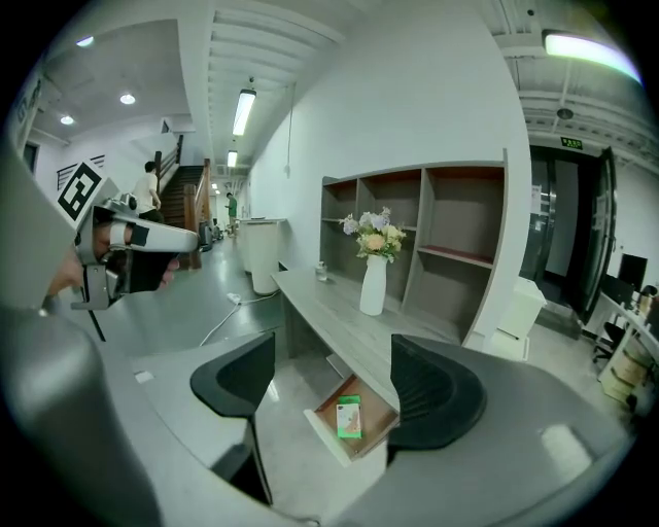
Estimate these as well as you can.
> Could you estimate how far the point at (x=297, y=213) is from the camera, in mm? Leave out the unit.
1531
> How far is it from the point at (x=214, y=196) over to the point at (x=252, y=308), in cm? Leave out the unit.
419.3
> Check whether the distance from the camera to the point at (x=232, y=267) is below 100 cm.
No.
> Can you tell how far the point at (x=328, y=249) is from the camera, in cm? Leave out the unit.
102.6
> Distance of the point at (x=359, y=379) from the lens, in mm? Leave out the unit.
315
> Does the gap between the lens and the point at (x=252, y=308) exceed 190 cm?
No.
